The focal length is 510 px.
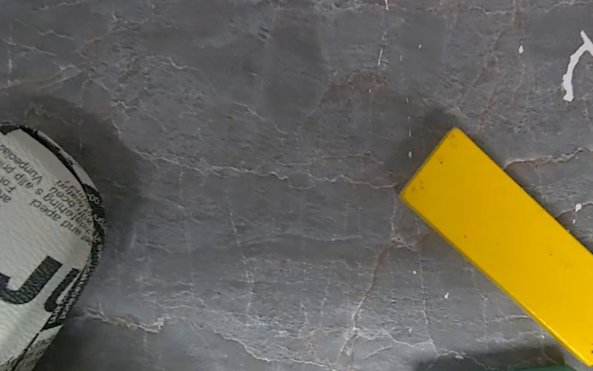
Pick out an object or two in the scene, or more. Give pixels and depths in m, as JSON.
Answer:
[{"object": "slanted yellow wooden bar", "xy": [521, 243], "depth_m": 0.167}]

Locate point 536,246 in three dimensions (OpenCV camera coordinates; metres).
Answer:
(0.085, 0.020, 0.167)

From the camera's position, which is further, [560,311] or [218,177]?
[218,177]

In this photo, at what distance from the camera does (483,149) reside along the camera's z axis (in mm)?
185

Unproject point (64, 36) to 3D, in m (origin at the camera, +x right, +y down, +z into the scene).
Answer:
(-0.077, -0.047, 0.207)

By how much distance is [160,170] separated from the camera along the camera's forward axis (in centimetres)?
20.0

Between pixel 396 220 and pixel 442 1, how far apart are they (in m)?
0.079

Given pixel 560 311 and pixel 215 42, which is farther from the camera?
pixel 215 42

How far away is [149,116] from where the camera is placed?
7.93 inches

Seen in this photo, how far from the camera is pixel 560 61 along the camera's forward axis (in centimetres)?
18.3

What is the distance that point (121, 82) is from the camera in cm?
20.4

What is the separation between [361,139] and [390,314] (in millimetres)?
62

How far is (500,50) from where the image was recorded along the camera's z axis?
0.187m

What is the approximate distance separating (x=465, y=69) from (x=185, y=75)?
10.2cm

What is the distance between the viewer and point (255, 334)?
0.191 metres

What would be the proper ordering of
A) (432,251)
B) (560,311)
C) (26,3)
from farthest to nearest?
(26,3) → (432,251) → (560,311)

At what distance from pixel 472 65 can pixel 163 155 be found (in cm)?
11.7

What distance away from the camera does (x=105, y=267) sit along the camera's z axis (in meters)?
0.200
